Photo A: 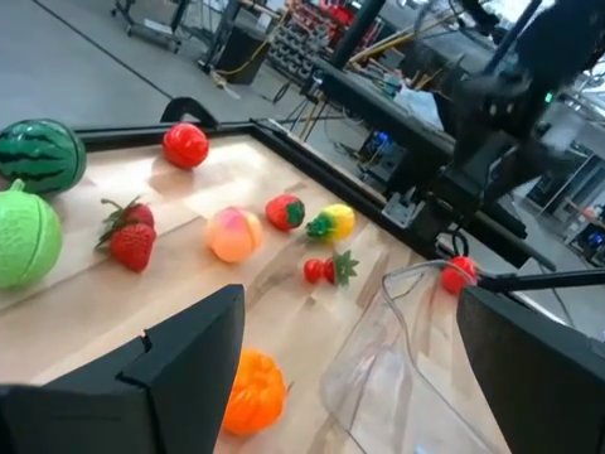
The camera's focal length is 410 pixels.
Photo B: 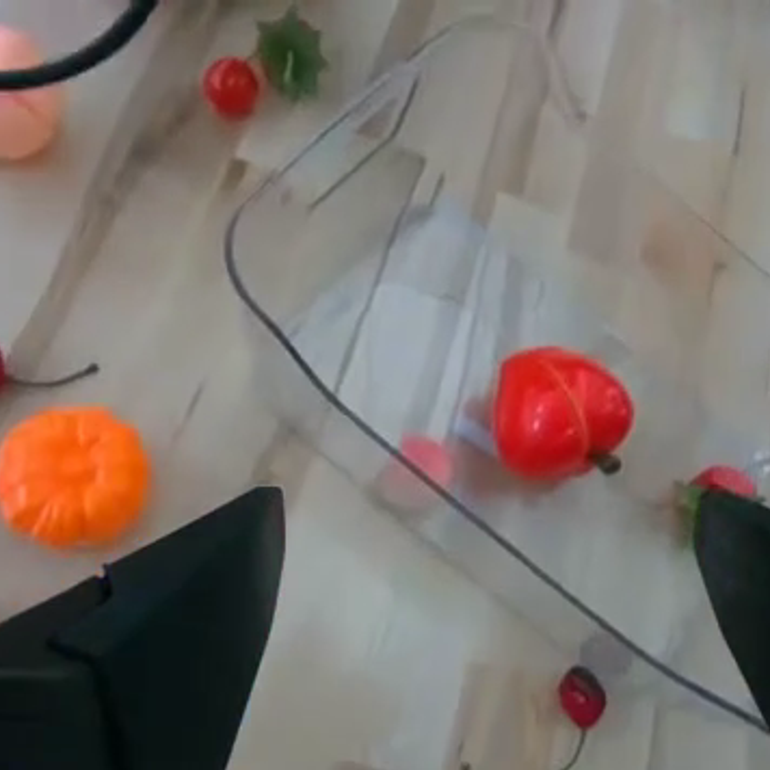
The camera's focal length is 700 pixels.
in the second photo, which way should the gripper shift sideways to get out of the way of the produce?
left
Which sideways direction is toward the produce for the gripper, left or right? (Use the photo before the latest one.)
left
